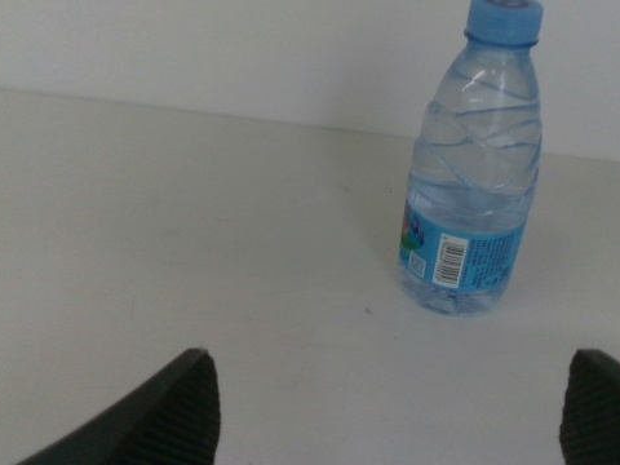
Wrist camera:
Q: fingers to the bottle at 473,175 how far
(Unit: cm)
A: 18.2 cm
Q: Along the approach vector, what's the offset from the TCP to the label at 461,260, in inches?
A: 7.5 in
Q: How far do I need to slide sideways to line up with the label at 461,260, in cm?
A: right 4.7 cm
